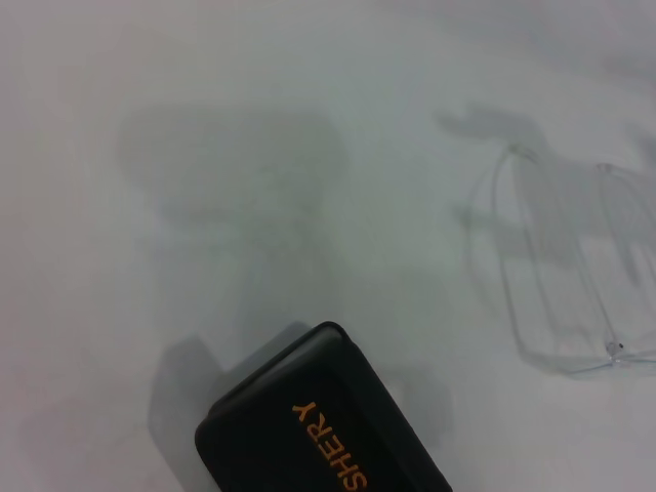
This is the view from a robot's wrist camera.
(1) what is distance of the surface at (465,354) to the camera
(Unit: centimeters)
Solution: 31.4 centimeters
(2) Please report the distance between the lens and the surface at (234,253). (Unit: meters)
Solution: 0.269 meters
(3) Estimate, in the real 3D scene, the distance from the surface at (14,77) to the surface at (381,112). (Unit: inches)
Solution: 7.0 inches
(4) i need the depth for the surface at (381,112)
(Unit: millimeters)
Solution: 340 millimeters
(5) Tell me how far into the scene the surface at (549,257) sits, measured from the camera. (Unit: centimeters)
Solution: 36.8 centimeters
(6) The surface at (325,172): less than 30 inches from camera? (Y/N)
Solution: Y
